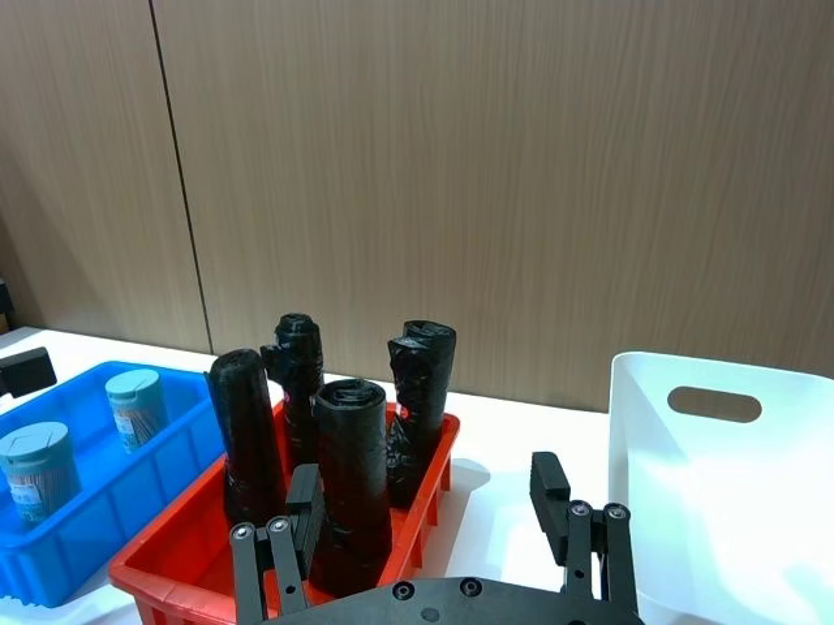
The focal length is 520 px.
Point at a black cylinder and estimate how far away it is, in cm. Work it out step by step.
Location: (253, 488)
Edge pixels: (225, 441), (274, 434)
Span in pixels = sqrt((274 - 225)^2 + (441 - 434)^2) = 49 px
Actual span ≈ 3.6 cm
Depth = focal length * actual span / span in pixels = 520 * 3.6 / 49 = 38.2 cm
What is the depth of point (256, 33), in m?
0.58
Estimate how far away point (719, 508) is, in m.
0.46
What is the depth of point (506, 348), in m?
0.62
